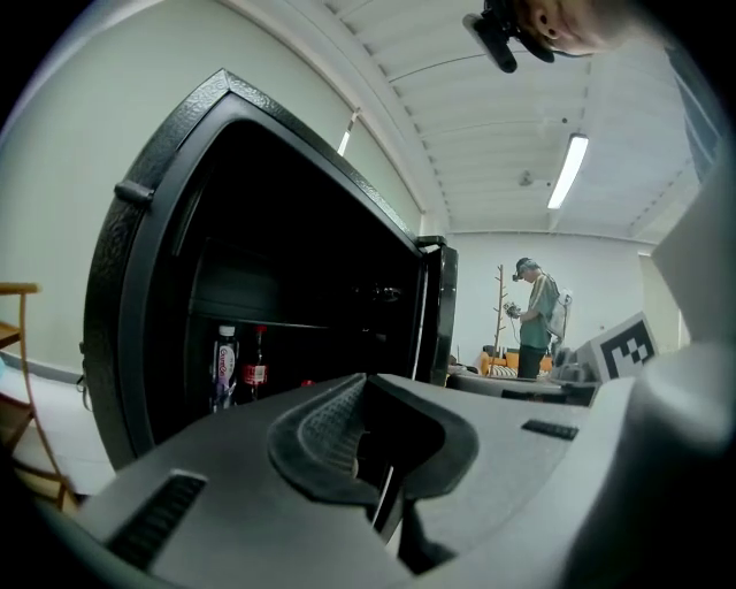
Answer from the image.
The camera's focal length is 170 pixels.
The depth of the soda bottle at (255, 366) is 30.3 centimetres.
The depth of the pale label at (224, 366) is 25.8 centimetres.
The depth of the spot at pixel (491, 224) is 271.0 centimetres.
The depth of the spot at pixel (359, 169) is 122.5 centimetres.
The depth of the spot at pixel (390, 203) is 168.0 centimetres.
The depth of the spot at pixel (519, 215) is 230.2 centimetres.
